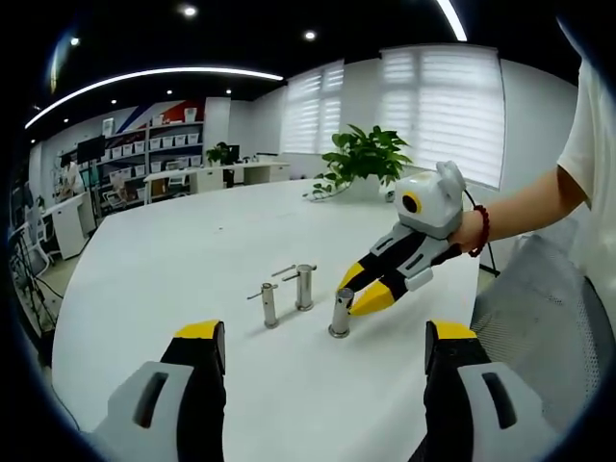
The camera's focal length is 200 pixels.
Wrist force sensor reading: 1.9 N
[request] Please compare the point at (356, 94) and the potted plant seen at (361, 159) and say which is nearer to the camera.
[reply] The potted plant seen at (361, 159)
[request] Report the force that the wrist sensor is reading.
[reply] 1.9 N
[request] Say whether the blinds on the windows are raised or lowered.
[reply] The blinds are lowered over the windows.
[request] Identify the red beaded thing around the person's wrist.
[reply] It is a beaded bracelet.
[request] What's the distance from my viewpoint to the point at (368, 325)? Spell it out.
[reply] Twenty-five centimetres
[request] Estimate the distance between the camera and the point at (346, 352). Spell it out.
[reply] Twenty-one centimetres
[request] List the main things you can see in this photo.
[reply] I can see a white table, three small metal cylinders, a hand-held gripper, a person's arm, green plants, shelves with bins, and windows with blinds.
